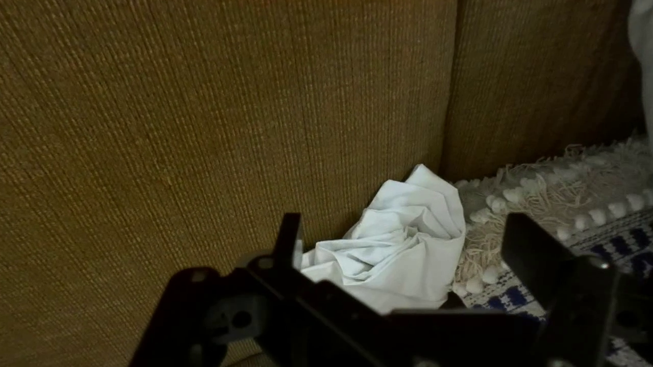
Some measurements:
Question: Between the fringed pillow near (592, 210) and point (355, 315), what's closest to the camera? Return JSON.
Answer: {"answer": "point (355, 315)"}

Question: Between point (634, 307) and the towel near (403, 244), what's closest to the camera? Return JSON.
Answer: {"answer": "point (634, 307)"}

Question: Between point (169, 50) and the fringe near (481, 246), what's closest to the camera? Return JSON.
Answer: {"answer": "point (169, 50)"}

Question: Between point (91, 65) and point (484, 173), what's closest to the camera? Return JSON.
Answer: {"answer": "point (91, 65)"}

